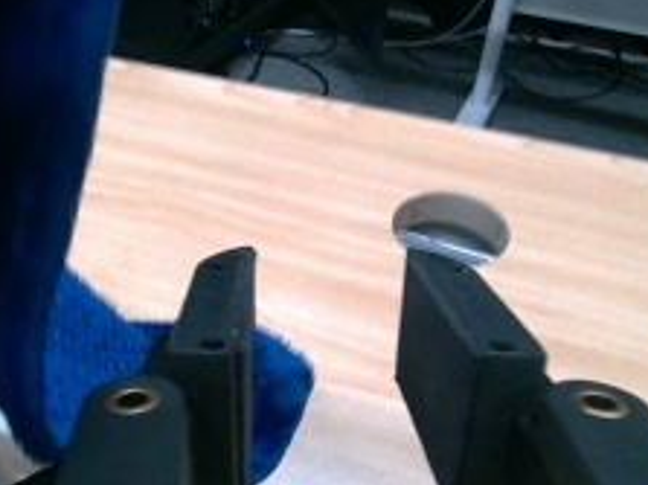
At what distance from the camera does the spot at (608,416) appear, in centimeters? The estimated depth of the spot at (608,416) from the camera is 7 cm.
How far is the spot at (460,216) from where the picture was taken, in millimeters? The spot at (460,216) lies at roughly 287 mm from the camera.
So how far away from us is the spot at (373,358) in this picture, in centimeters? Looking through the camera, the spot at (373,358) is about 22 cm away.
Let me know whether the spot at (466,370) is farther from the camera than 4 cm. yes
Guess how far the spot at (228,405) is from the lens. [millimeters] The distance from the camera to the spot at (228,405) is 74 mm.
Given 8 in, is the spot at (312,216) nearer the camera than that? no
